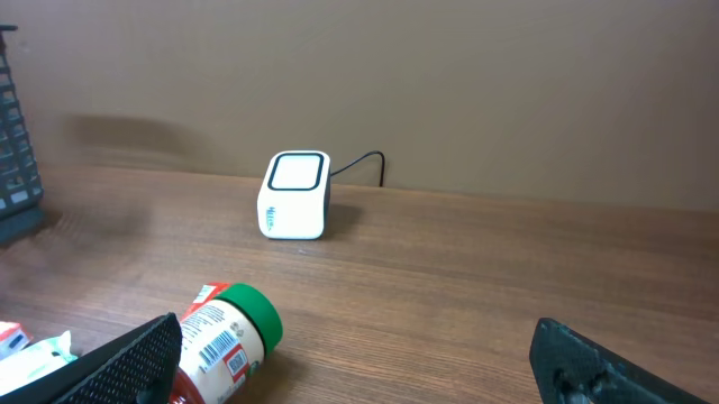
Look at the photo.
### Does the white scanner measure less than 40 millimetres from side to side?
no

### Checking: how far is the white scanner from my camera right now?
476 millimetres

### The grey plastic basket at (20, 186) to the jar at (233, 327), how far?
491 millimetres

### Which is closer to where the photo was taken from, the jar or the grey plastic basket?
the jar

